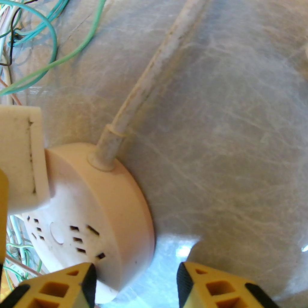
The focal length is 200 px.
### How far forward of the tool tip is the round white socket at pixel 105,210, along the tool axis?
0.2 inches.

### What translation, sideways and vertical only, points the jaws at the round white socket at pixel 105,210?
0.5 inches left, 1.2 inches up.

